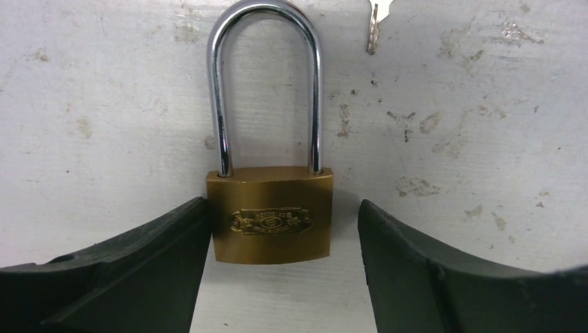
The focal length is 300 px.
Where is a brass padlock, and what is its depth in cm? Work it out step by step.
Pixel: (270, 201)
Edge pixels: (215, 132), (322, 132)
Size in pixels = 322 − 215 = 107 px
Actual size ≈ 4.8 cm
Depth = focal length × actual size ÷ size in pixels = 300 × 4.8 ÷ 107 = 13.5 cm
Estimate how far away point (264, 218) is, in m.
0.133
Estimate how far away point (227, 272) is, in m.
0.169
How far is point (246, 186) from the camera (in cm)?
13.0
